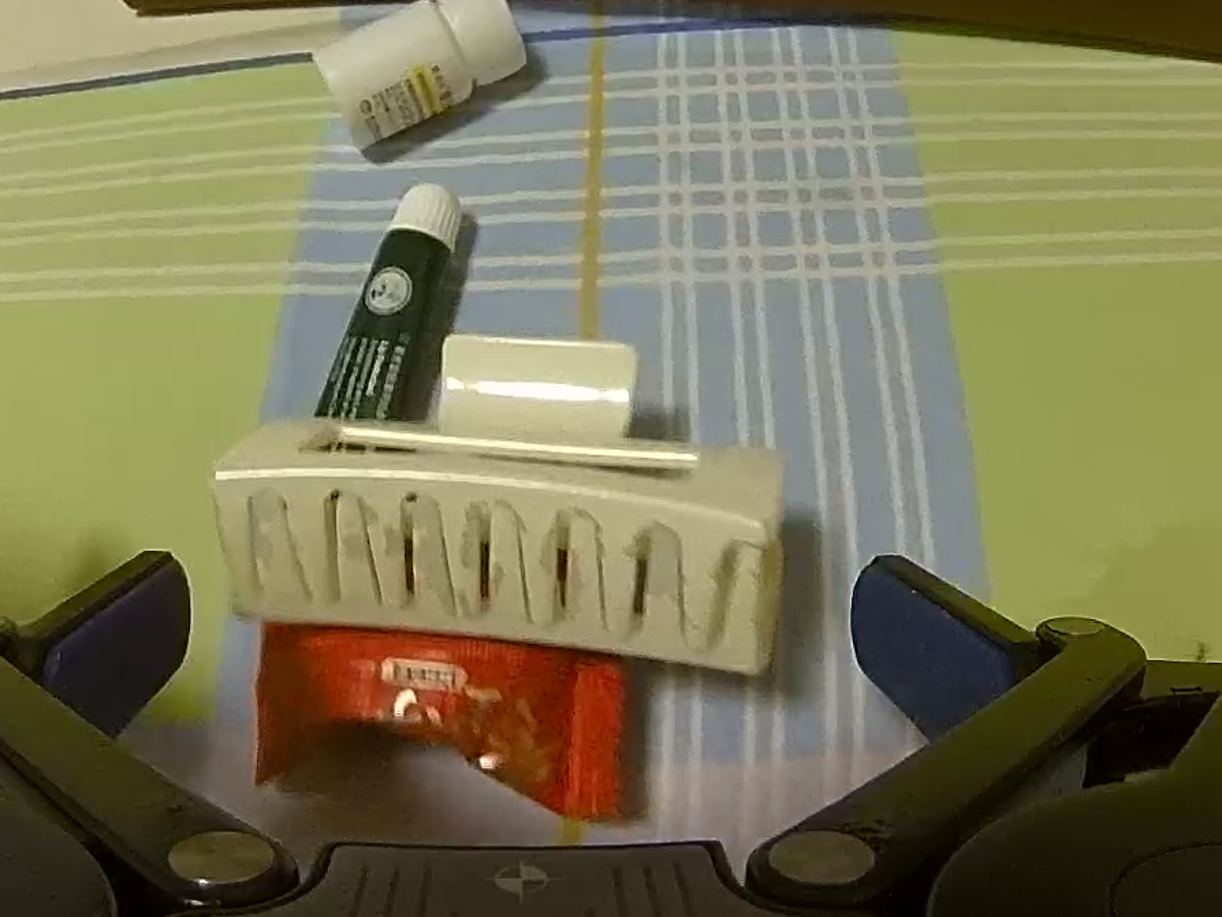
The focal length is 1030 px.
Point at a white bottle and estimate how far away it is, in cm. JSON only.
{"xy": [397, 73], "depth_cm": 23.3}
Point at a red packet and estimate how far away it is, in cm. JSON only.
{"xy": [533, 714], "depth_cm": 15.4}
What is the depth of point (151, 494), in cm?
21.2
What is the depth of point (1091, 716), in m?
0.071
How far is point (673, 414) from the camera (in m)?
0.201
